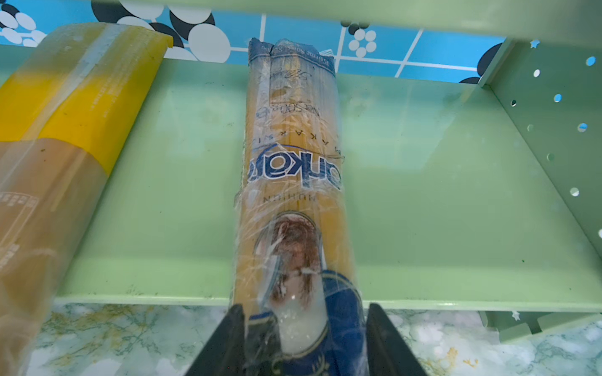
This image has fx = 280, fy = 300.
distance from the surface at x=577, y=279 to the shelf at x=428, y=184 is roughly 9.6 cm
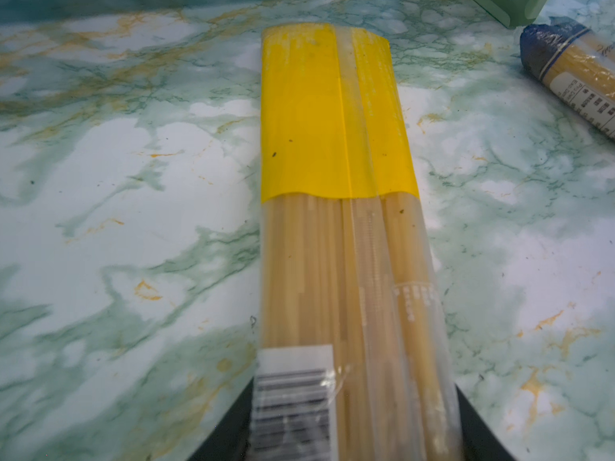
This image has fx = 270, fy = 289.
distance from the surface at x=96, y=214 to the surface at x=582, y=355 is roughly 23.3 cm
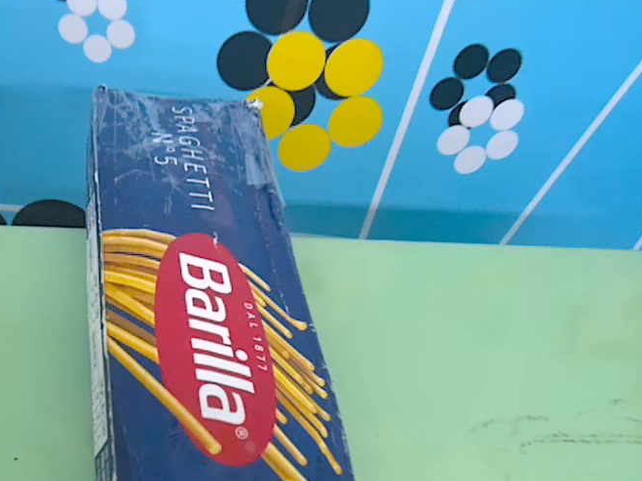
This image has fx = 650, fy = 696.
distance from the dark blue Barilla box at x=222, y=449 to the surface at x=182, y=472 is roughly 1.2 cm
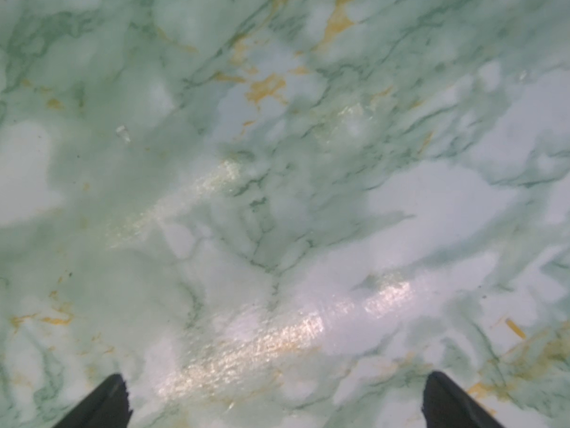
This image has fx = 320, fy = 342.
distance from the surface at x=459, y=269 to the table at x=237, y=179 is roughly 8.9 cm
